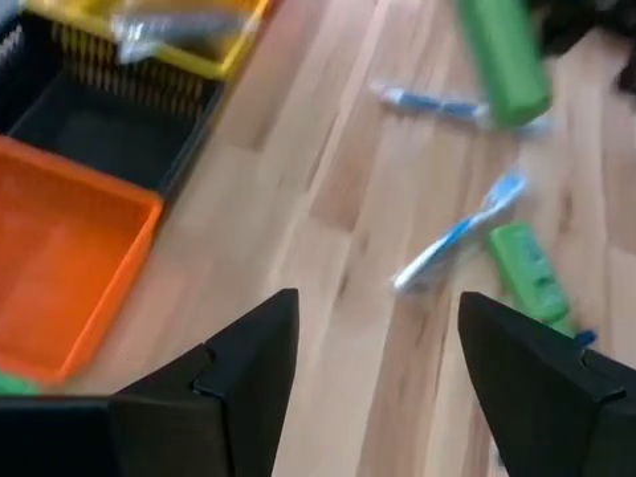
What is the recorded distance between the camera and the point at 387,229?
34.6cm

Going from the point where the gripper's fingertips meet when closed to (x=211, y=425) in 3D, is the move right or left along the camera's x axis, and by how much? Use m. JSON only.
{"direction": "left", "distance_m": 0.030}

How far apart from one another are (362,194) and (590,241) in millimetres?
213

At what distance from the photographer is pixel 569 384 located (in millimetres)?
61

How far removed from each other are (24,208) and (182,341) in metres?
0.142

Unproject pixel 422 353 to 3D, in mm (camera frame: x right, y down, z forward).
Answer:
(76, 84, 308)

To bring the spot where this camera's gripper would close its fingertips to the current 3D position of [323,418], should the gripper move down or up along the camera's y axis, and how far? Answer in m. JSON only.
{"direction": "down", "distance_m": 0.098}

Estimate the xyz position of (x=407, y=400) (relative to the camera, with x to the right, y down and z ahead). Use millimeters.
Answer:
(62, 113, 293)

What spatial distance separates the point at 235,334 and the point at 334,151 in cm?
30.5

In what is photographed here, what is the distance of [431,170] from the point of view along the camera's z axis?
0.378 metres

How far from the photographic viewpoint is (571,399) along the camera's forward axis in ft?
0.199

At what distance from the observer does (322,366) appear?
29.4cm

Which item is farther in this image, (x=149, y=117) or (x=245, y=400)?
(x=149, y=117)

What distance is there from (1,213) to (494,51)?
319 millimetres

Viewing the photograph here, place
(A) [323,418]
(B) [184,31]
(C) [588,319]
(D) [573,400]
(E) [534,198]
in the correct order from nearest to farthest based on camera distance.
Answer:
(D) [573,400], (A) [323,418], (B) [184,31], (C) [588,319], (E) [534,198]

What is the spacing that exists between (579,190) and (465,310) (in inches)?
14.59

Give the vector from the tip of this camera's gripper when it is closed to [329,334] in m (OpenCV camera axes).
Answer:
(-0.008, 0.048, 0.196)

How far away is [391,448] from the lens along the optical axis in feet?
0.913

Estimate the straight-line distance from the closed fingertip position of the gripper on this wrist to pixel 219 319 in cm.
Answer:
20.9

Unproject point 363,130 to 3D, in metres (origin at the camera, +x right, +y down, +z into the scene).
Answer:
(0.042, -0.097, 0.385)

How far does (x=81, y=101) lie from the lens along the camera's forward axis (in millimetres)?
348

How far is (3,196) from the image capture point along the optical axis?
0.302m

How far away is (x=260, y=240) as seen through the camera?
1.070ft

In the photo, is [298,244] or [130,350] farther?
[298,244]

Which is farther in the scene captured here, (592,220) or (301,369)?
(592,220)

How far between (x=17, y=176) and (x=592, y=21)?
1.180 feet

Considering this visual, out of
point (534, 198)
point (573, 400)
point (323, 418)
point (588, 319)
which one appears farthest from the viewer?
point (534, 198)
